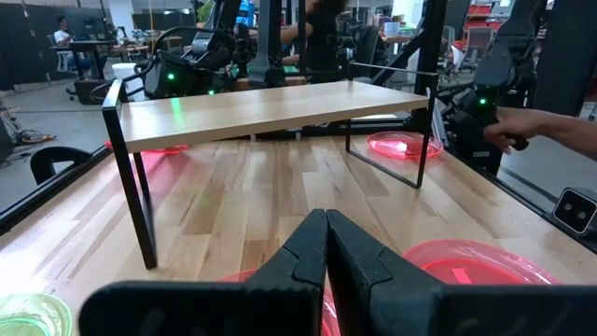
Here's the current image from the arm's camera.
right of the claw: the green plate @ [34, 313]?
No.
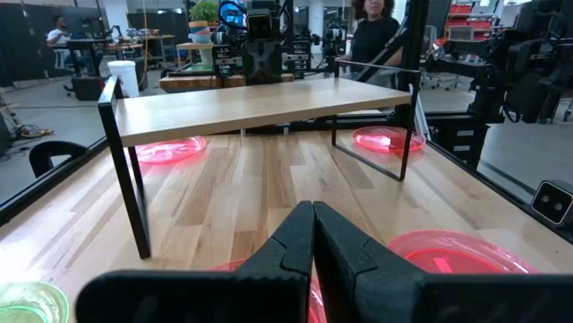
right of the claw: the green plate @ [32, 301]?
No.
